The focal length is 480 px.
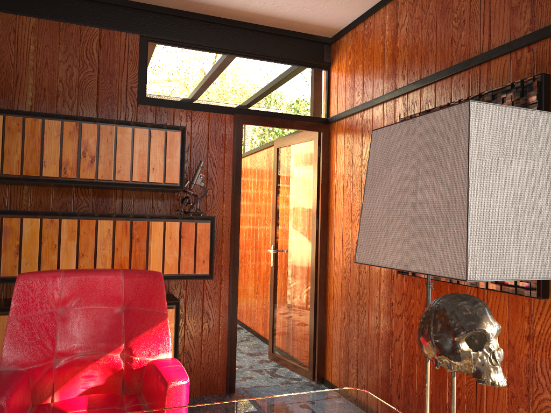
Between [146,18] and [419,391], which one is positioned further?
[146,18]

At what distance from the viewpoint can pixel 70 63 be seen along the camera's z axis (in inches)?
116

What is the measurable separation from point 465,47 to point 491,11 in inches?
7.7

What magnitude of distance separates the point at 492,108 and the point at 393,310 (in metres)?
2.18

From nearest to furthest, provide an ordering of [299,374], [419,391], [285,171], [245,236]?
[419,391], [299,374], [285,171], [245,236]

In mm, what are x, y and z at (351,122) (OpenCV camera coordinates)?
(523, -578, 3298)

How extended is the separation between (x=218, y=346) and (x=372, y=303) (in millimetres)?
1083

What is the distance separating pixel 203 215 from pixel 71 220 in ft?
2.50

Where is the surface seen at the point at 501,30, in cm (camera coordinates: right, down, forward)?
(100, -77, 210)

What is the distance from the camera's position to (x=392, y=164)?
2.96 feet

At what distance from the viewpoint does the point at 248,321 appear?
5197 mm

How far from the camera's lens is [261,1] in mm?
3029

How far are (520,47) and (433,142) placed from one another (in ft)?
4.96

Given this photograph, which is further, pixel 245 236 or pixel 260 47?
pixel 245 236

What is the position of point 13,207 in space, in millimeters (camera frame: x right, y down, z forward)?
(-1545, 5, 2817)

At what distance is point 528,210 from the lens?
2.47 feet

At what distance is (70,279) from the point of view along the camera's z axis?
1.94 m

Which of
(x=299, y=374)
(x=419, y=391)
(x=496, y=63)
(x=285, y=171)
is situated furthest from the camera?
(x=285, y=171)

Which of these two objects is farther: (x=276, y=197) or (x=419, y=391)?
(x=276, y=197)

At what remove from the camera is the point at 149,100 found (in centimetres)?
313

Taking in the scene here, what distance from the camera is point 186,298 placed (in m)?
3.17

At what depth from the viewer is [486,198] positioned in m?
0.72

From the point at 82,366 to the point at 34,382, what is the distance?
0.64ft
